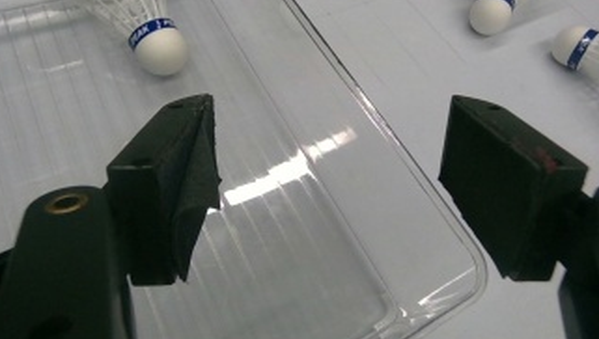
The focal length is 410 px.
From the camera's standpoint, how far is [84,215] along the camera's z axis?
72mm

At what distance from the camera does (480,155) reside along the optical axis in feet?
0.316

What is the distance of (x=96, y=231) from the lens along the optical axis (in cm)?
6.8

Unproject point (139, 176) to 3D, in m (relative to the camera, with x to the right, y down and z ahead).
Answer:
(-0.030, 0.001, 0.077)

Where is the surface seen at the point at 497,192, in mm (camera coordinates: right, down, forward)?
(45, 5, 92)

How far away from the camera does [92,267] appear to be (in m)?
0.061

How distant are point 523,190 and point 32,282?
0.089 meters

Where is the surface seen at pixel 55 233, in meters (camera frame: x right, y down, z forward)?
(-0.040, 0.011, 0.068)

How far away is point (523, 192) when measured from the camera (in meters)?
0.083

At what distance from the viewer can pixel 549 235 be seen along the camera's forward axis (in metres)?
0.084

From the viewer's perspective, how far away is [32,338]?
0.052 meters

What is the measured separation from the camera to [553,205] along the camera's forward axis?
0.081 meters

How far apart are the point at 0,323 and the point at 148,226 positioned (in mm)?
31

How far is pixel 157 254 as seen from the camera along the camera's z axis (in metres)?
0.085
